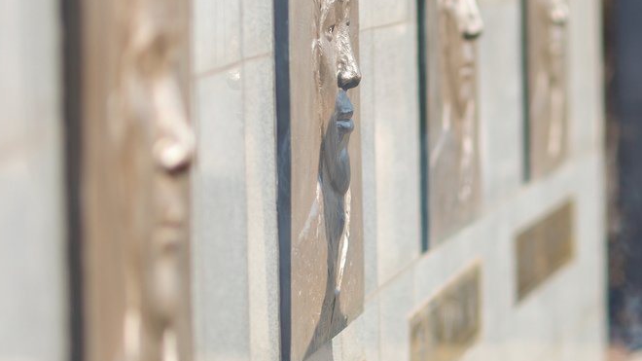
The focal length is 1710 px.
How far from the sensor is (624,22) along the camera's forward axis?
9.69 meters

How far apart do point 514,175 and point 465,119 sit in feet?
3.01

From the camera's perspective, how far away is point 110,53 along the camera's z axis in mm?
2351

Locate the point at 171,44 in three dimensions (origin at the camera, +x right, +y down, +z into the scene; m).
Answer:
(-0.22, -0.20, 2.52)

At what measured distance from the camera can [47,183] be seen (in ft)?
7.39

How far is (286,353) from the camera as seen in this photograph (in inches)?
136

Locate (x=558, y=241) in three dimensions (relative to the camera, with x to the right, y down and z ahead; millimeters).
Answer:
(972, 252, 6964)

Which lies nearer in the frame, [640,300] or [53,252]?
[53,252]

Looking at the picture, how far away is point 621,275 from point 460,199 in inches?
195

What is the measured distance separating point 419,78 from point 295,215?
4.62ft

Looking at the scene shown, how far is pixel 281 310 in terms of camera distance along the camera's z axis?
11.3ft

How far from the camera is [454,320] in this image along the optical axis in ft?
17.2

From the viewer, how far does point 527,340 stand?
252 inches

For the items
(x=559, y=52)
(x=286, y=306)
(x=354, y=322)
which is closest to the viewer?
(x=286, y=306)

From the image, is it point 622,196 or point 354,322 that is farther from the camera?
point 622,196

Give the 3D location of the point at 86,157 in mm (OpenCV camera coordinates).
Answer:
(-309, -31, 2291)

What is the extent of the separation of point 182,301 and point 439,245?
2424 millimetres

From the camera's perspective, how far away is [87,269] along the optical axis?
2.30 metres

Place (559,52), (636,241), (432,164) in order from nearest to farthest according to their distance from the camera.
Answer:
(432,164) < (559,52) < (636,241)

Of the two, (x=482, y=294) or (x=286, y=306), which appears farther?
(x=482, y=294)

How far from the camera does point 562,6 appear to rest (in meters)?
6.70

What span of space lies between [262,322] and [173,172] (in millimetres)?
880

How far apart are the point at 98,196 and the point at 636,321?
314 inches
